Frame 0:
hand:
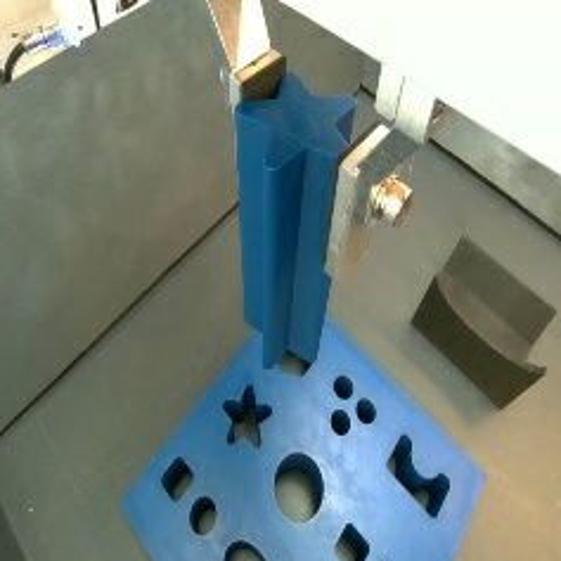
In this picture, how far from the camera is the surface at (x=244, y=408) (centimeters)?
37.7 cm
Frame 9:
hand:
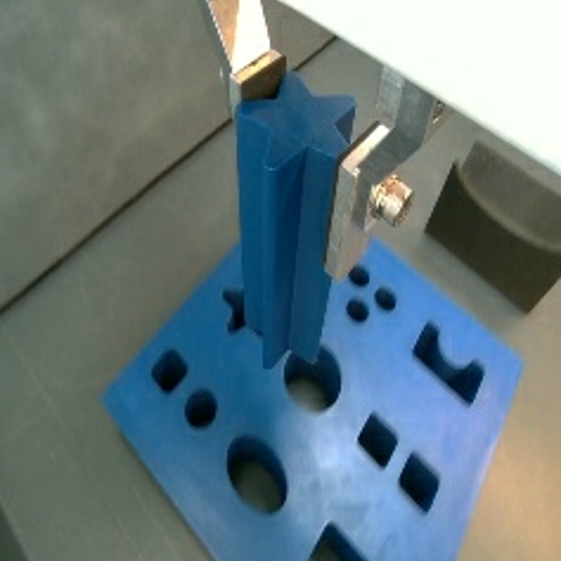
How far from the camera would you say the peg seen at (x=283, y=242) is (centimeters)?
13.5 cm
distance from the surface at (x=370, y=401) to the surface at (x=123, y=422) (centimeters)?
17.4 cm
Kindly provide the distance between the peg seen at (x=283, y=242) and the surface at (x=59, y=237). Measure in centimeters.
31.6 cm
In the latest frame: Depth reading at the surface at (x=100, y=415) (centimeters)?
30.1 cm
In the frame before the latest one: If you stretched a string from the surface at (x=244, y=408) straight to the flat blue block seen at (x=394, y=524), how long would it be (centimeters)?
15.9 cm
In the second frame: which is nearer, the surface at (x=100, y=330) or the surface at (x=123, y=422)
the surface at (x=123, y=422)
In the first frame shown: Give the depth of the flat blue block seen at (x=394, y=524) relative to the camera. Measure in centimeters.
31.0 cm
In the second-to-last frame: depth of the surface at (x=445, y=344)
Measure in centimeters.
42.5 cm
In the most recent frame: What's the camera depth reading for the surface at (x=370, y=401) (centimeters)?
27.0 cm
